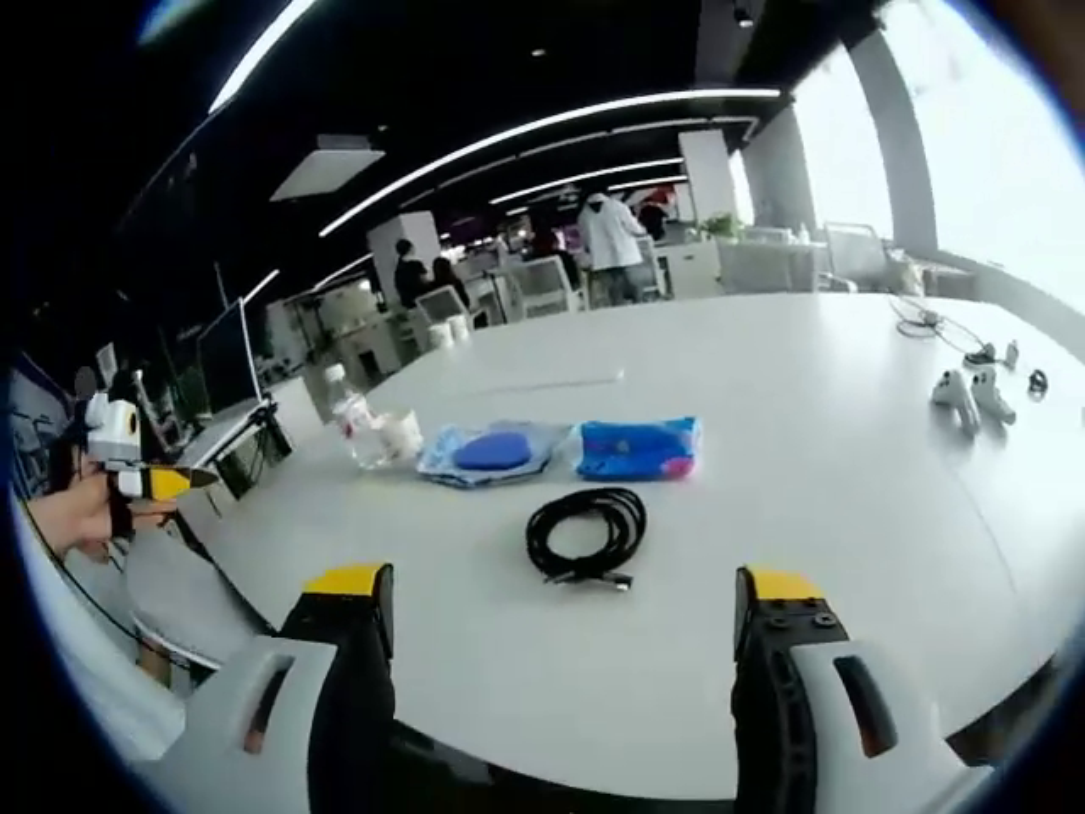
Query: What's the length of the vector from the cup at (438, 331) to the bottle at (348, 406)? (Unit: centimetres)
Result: 74.9
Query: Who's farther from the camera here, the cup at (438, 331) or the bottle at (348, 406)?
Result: cup
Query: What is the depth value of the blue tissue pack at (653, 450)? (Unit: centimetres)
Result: 39.5
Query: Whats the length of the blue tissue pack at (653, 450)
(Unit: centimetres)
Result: 13.1
